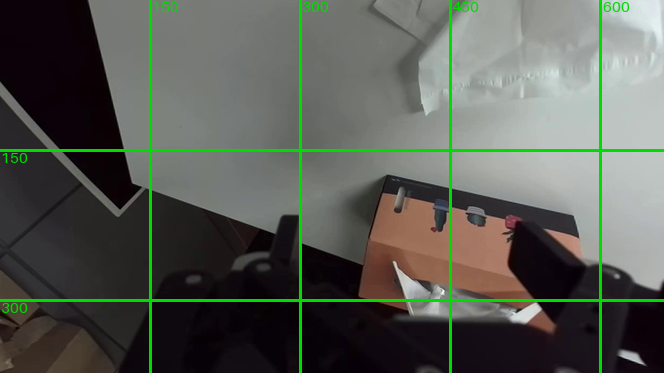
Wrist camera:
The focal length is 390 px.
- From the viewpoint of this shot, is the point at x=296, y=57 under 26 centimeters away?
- No.
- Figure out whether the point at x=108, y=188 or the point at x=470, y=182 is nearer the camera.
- Checking the point at x=470, y=182 against the point at x=108, y=188, the one with less depth is the point at x=470, y=182.
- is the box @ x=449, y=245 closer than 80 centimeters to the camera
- Yes.
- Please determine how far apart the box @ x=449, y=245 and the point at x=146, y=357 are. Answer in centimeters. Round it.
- A string stretched from the box @ x=449, y=245 to the point at x=146, y=357 would measure 39 centimeters.
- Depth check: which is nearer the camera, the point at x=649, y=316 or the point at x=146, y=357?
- Of the two, the point at x=649, y=316 and the point at x=146, y=357, the one nearest the camera is the point at x=146, y=357.
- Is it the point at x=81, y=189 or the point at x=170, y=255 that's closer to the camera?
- The nearer to the camera, of the point at x=81, y=189 and the point at x=170, y=255, is the point at x=81, y=189.
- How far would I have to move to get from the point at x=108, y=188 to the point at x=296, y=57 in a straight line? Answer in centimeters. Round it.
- The Euclidean distance from the point at x=108, y=188 to the point at x=296, y=57 measures 99 centimeters.
